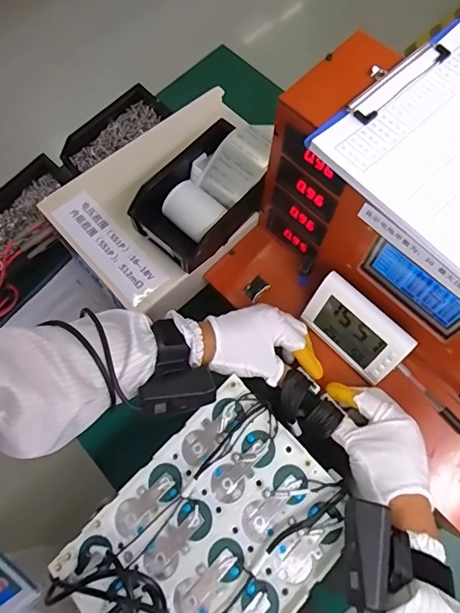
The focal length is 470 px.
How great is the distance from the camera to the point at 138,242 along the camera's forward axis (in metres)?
0.586

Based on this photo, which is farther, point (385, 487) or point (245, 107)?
point (245, 107)

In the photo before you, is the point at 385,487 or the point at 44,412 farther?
the point at 385,487

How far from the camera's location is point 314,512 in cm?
47.2

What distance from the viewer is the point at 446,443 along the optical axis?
54.3 centimetres

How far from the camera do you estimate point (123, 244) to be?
1.917 feet

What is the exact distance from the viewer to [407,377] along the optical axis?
552 millimetres

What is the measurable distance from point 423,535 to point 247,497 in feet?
0.507

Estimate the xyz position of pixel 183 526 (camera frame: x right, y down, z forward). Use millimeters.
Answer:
(-43, 197, 482)

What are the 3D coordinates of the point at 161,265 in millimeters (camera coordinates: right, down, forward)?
(-84, -53, 576)

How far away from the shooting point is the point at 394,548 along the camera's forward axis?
40.6 centimetres

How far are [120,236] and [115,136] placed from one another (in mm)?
236

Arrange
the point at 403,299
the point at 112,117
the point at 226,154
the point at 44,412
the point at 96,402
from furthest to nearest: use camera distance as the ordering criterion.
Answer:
the point at 112,117 → the point at 226,154 → the point at 403,299 → the point at 96,402 → the point at 44,412

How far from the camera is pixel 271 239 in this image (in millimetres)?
627

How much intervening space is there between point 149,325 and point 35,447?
13.9 cm

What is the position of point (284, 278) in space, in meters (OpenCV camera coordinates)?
(0.075, -0.042, 0.644)

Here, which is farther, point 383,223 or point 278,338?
point 278,338

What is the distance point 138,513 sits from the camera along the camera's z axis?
488mm

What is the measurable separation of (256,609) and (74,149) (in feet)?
2.049

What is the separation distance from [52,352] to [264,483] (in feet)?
0.772

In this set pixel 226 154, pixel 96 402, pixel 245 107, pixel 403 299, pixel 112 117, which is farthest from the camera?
pixel 245 107

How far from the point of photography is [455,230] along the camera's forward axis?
35.7 cm

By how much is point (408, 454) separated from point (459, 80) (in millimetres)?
338
